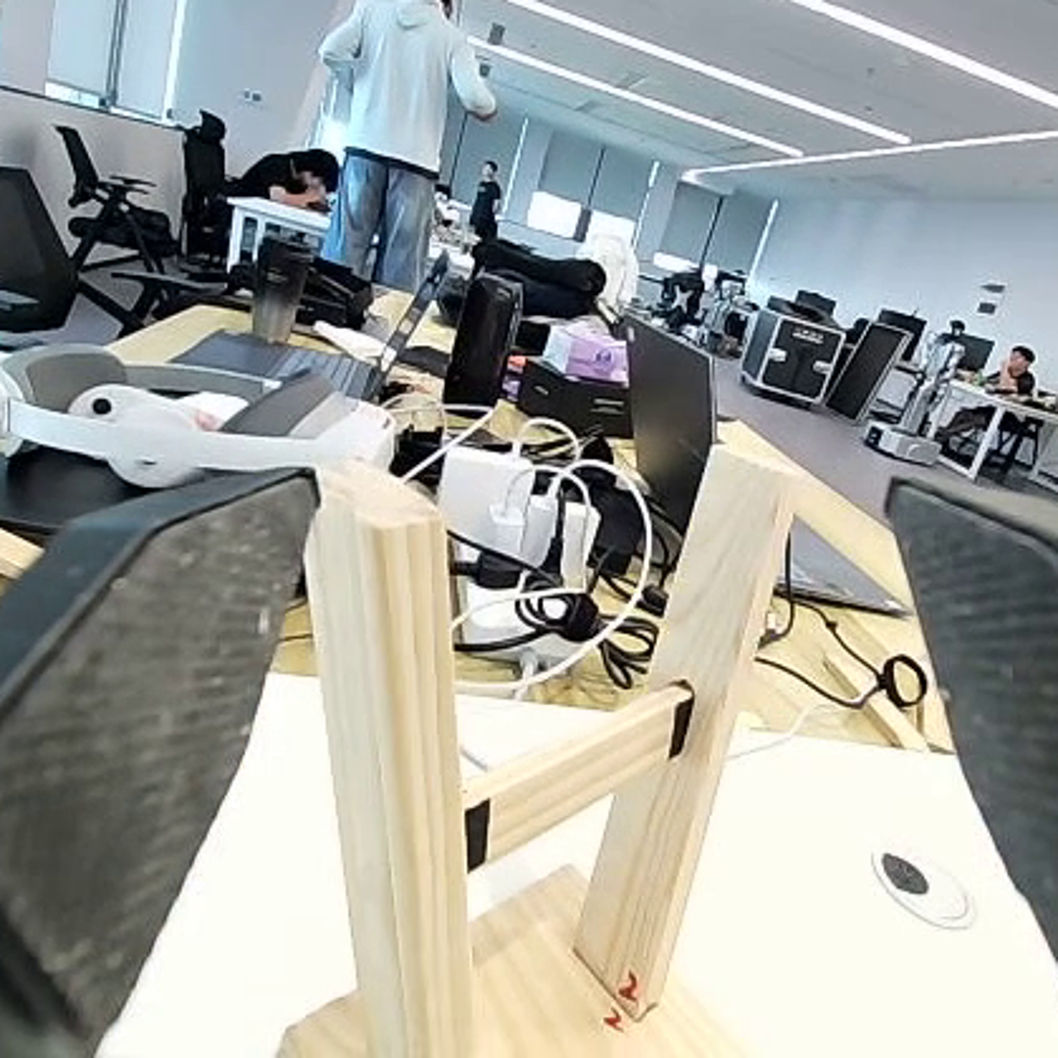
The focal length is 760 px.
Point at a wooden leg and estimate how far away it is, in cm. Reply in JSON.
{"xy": [728, 566], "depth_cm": 27.2}
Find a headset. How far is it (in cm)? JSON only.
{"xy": [167, 438], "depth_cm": 54.1}
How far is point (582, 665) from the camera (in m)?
0.578
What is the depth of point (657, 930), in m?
0.285
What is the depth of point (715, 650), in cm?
27.5
